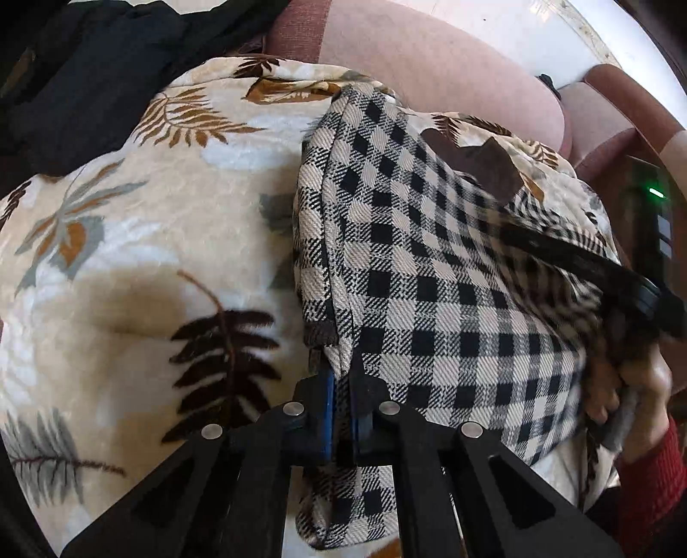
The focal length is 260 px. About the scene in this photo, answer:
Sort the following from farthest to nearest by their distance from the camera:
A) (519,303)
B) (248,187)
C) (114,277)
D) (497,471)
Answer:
(248,187) → (519,303) → (114,277) → (497,471)

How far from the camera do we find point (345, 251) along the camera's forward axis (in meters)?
0.12

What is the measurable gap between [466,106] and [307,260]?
0.51 meters

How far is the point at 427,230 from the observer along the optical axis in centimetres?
15.5

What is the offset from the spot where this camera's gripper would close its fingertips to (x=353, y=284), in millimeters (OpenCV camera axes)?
(6, -36, -9)

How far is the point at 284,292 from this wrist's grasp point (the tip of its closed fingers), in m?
0.06

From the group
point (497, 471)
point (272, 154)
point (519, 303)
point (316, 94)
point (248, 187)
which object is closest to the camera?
point (497, 471)

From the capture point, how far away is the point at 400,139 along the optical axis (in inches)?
6.16

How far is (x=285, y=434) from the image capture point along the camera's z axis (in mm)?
65

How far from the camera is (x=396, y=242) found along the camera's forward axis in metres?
0.14

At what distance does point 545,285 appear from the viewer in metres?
0.17

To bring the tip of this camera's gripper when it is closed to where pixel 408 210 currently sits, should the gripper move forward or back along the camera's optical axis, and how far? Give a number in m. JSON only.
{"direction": "forward", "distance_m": 0.023}

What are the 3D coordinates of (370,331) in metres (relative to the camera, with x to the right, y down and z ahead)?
(0.013, 0.020, 0.120)

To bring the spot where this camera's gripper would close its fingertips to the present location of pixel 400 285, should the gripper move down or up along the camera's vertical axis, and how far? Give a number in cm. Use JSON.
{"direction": "up", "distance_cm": 3.6}

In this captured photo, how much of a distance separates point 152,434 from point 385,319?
5.26 inches

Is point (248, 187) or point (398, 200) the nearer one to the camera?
point (398, 200)

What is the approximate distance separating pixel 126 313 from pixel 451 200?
237 millimetres

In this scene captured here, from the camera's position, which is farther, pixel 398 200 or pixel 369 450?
pixel 398 200

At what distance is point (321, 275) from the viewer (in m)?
0.11

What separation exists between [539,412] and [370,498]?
12.8 centimetres

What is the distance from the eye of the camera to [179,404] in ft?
0.35

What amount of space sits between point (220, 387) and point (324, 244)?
0.09 meters

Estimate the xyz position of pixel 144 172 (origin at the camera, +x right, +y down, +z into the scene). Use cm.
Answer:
(-16.6, -9.6, 16.1)

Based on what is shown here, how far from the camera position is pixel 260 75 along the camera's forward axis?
0.26 meters

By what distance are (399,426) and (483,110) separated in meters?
0.58

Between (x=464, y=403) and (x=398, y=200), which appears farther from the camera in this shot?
(x=398, y=200)

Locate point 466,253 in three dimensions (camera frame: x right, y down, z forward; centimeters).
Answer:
(8.4, -2.3, 16.3)
